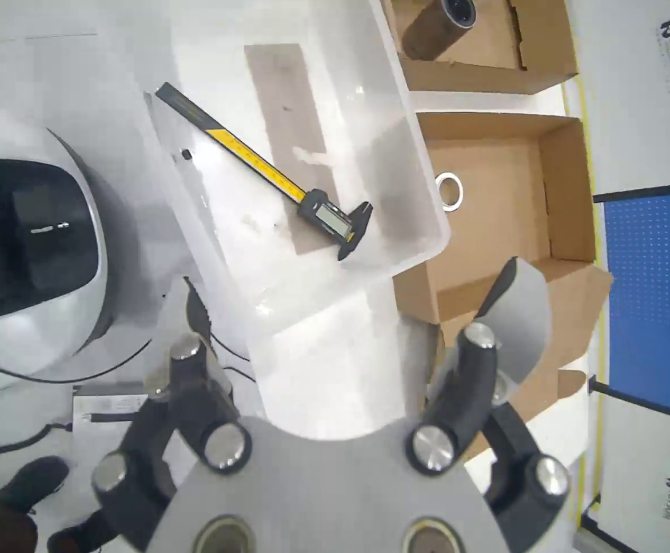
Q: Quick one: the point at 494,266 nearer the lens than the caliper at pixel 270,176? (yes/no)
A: No.
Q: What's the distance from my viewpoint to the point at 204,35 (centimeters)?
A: 23.5
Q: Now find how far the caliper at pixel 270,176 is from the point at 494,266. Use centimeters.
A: 33.7
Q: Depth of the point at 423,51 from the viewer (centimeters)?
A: 30.1
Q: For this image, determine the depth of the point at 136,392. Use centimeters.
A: 84.7
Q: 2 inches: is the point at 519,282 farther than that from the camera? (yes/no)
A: Yes.
